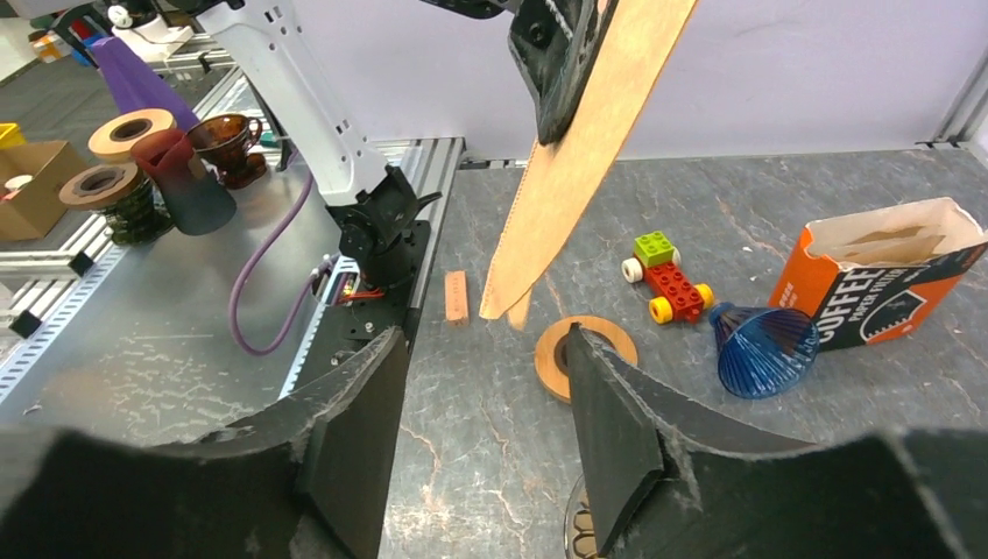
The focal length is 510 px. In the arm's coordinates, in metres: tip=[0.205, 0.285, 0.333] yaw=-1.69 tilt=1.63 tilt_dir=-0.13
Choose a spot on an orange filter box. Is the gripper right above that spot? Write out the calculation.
Orange filter box: pixel (880, 261)
Where the gripper would land: below the image
Gap right in the image: about 0.304 m
Gap up in the image: about 0.201 m
Image right, in the arm's axes = (cos(yaw), sin(yaw)) = (cos(-1.69), sin(-1.69)) = (-0.119, -0.993)
Image up, in the arm's axes = (-sin(yaw), cos(yaw)) = (0.993, -0.119)
Move = gap right * image right + gap up * image up = 0.304 * (-0.119, -0.993) + 0.201 * (0.993, -0.119) = (0.163, -0.326) m
Target = tip + move = (0.205, 0.285) + (0.163, -0.326) = (0.368, -0.041) m
Distance to move = sqrt(0.163^2 + (-0.326)^2) = 0.364 m
Lined up (within 0.02 m)? 0.364 >= 0.02, so no
